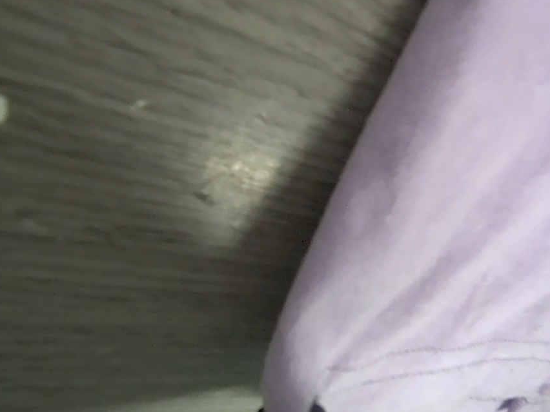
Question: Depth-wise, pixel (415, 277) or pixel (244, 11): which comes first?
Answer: pixel (244, 11)

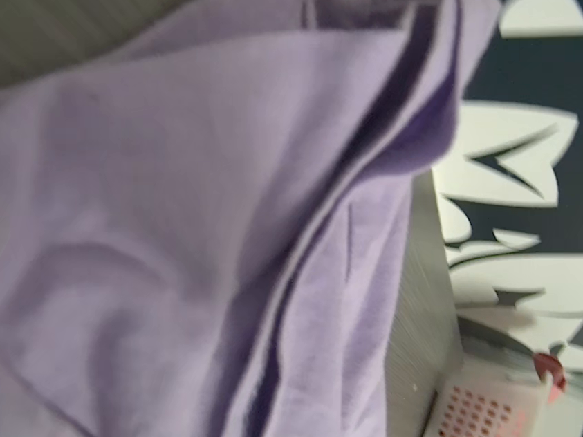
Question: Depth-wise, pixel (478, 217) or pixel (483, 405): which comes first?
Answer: pixel (478, 217)

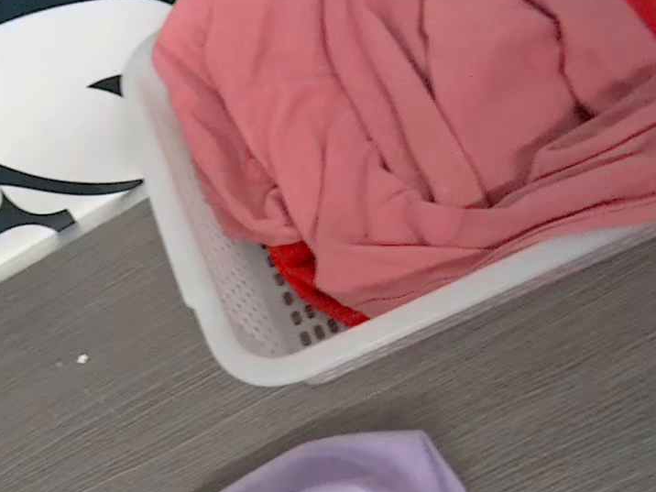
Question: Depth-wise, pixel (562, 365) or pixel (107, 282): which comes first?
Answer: pixel (562, 365)

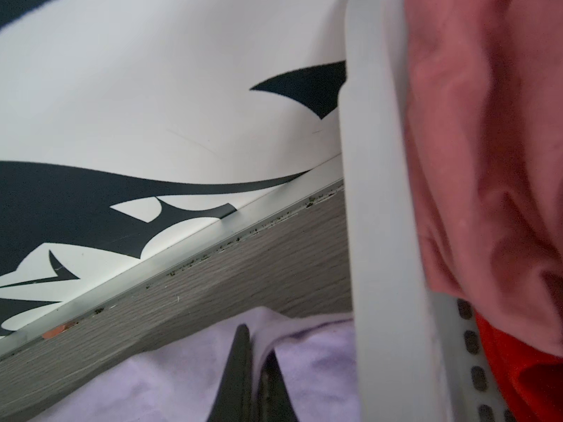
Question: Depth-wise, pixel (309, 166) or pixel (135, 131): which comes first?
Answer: pixel (135, 131)

